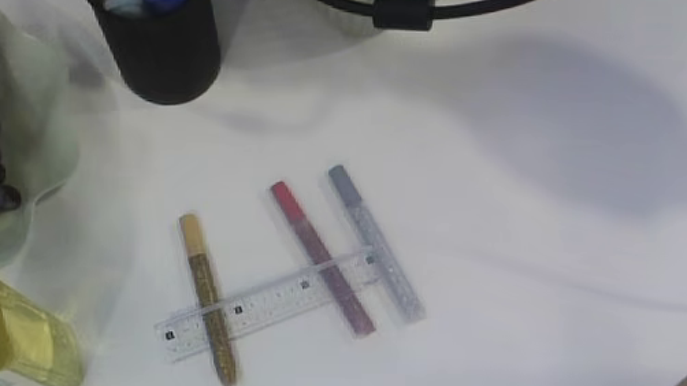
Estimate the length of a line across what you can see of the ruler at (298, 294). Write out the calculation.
Physical span ~ 16.4 cm
Opposite edges: (160, 343), (378, 266)
Apparent span = sqrt((378 - 160)**2 + (343 - 266)**2) = 231 px
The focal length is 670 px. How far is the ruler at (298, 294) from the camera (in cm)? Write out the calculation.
Depth = focal length * physical span / apparent span = 670 * 16.4 / 231 = 47.6 cm
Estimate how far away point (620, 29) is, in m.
0.54
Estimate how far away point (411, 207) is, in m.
0.50
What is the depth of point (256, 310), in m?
0.48
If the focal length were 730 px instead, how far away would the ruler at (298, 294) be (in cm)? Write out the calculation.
Depth = focal length * physical span / apparent span = 730 * 16.4 / 231 = 51.8 cm
